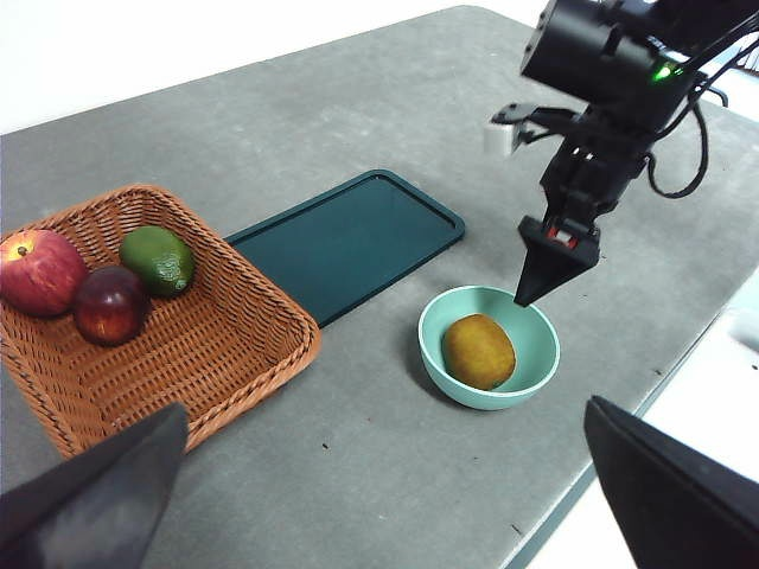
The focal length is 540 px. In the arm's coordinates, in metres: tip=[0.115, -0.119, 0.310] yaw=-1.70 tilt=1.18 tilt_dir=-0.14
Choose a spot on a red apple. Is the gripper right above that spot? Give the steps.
Red apple: pixel (43, 269)
Spot straight below the gripper: below the image
Offset right in the image ≈ -0.280 m
Offset up in the image ≈ 0.269 m
Image right, in the arm's axes = (cos(yaw), sin(yaw)) = (cos(-1.70), sin(-1.70)) = (-0.129, -0.992)
Image up, in the arm's axes = (-sin(yaw), cos(yaw)) = (0.992, -0.129)
Move = offset right × image right + offset up × image up = -0.280 × (-0.129, -0.992) + 0.269 × (0.992, -0.129) = (0.303, 0.243) m
Target = tip + move = (0.115, -0.119) + (0.303, 0.243) = (0.418, 0.124) m
Length of the move = √(0.303² + 0.243²) = 0.388 m
Lined up (within 0.02 m)? 0.388 ≥ 0.02, so no
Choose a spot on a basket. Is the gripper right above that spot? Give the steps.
Basket: pixel (217, 346)
Spot straight below the gripper: below the image
Offset right in the image ≈ -0.144 m
Offset up in the image ≈ 0.249 m
Image right, in the arm's axes = (cos(yaw), sin(yaw)) = (cos(-1.70), sin(-1.70)) = (-0.129, -0.992)
Image up, in the arm's axes = (-sin(yaw), cos(yaw)) = (0.992, -0.129)
Move = offset right × image right + offset up × image up = -0.144 × (-0.129, -0.992) + 0.249 × (0.992, -0.129) = (0.266, 0.111) m
Target = tip + move = (0.115, -0.119) + (0.266, 0.111) = (0.381, -0.008) m
Length of the move = √(0.266² + 0.111²) = 0.288 m
Lined up (within 0.02 m)? 0.288 ≥ 0.02, so no
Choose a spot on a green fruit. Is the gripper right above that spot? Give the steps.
Green fruit: pixel (151, 249)
Spot straight below the gripper: below the image
Offset right in the image ≈ -0.208 m
Offset up in the image ≈ 0.310 m
Image right, in the arm's axes = (cos(yaw), sin(yaw)) = (cos(-1.70), sin(-1.70)) = (-0.129, -0.992)
Image up, in the arm's axes = (-sin(yaw), cos(yaw)) = (0.992, -0.129)
Move = offset right × image right + offset up × image up = -0.208 × (-0.129, -0.992) + 0.310 × (0.992, -0.129) = (0.334, 0.166) m
Target = tip + move = (0.115, -0.119) + (0.334, 0.166) = (0.449, 0.047) m
Length of the move = √(0.334² + 0.166²) = 0.373 m
Lined up (within 0.02 m)? 0.373 ≥ 0.02, so no
